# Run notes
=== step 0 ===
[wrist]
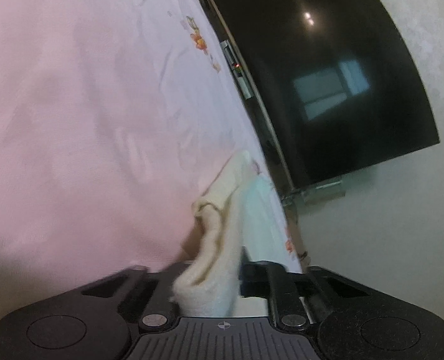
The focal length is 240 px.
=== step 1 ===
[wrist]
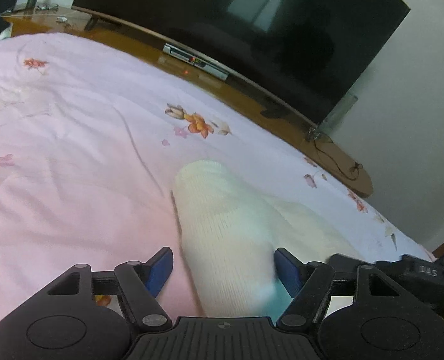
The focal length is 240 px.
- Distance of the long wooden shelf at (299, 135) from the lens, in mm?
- 842 millimeters
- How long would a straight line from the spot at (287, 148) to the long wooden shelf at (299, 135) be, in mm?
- 457 millimeters
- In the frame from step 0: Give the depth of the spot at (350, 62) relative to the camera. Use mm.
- 702 millimeters
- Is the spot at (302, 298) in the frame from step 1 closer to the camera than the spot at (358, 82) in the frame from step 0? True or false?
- true
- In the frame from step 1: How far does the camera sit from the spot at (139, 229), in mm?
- 163 millimeters
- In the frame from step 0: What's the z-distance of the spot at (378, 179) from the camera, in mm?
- 969 millimeters
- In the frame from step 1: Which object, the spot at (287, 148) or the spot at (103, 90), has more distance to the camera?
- the spot at (287, 148)
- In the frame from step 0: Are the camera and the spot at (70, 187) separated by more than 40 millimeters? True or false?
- true
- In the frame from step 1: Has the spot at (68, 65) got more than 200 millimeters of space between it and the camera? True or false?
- true
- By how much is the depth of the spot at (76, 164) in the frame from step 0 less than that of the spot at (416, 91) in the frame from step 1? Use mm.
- 763 millimeters
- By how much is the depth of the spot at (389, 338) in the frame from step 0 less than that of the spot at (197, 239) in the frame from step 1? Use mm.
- 107 millimeters
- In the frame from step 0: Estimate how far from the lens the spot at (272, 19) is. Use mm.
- 754 millimeters
